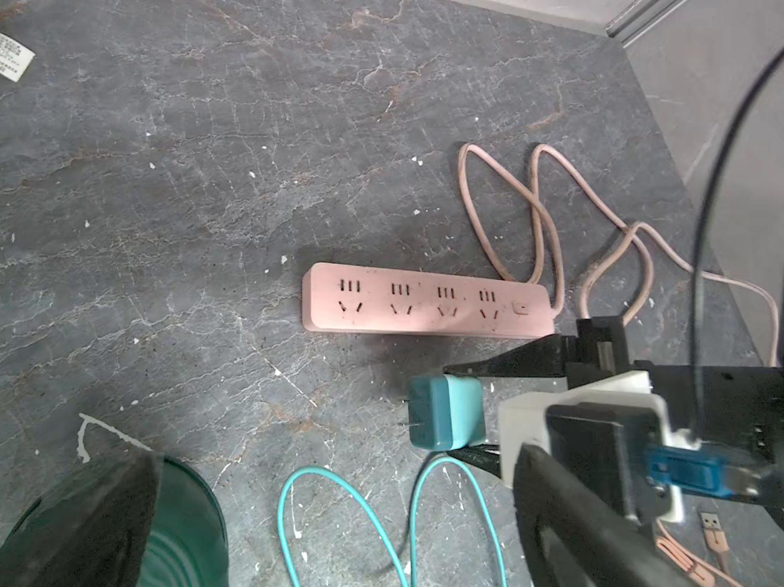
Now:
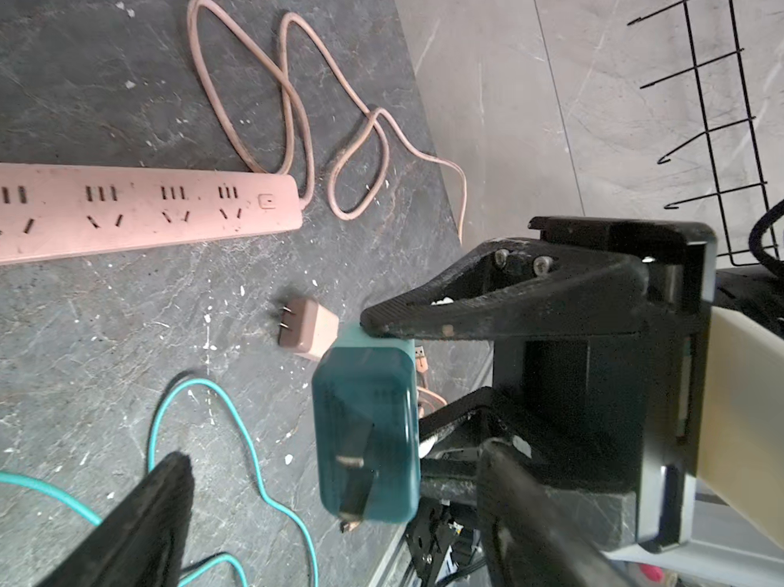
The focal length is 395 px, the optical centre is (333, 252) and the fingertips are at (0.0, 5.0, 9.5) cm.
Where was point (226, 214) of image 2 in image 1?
[485, 314]
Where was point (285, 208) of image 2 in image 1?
[537, 315]
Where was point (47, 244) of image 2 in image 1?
[367, 321]
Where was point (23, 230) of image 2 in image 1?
[356, 309]
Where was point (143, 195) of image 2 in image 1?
[425, 292]
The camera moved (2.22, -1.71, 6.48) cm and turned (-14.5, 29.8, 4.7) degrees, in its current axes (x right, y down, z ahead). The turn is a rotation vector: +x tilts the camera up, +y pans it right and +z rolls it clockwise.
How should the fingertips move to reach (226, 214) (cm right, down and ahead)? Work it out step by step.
Same point in image 1: (485, 314)
Lens distortion: small
Without the rotation = (485, 314) rotated by (14.5, -29.8, -4.7) degrees = (271, 207)
Disparity in x = 271 - 226 = 45 px
Pixels from centre = 271 - 333 = -62 px
Depth = (focal length * move right - pixels from centre * move ahead) / disparity = (395 * 2.22 - (-62) * 6.48) / 45 = (876.9 - (-401.76)) / 45 = 1278.66 / 45 = 28.4 cm
Right of the camera = (x - centre x) * depth / focal length = (226 - 333) * 28.4 / 395 = -7.7 cm
Down from the camera = (y - centre y) * depth / focal length = (214 - 252) * 28.4 / 395 = -2.7 cm
Offset = (right, down, depth) - fingertips = (-7.7, -2.7, 28.4) - (0.0, 5.0, 9.5) = (-7.7, -7.7, 18.9) cm
Would the fingertips close on that exact spot? no
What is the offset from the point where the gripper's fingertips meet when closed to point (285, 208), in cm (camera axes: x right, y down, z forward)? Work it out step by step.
Same point in image 1: (537, 315)
Lens distortion: small
Without the rotation = (537, 315) rotated by (14.5, -29.8, -4.7) degrees = (315, 204)
Disparity in x = 315 - 285 = 30 px
Pixels from centre = 315 - 333 = -18 px
Depth = (focal length * move right - pixels from centre * move ahead) / disparity = (395 * 2.22 - (-18) * 6.48) / 30 = (876.9 - (-116.64)) / 30 = 993.54 / 30 = 33.1 cm
Right of the camera ~ -4.0 cm
Down from the camera ~ -3.5 cm
Offset = (right, down, depth) - fingertips = (-4.0, -3.5, 33.1) - (0.0, 5.0, 9.5) = (-4.0, -8.5, 23.6) cm
Would the fingertips close on that exact spot? no
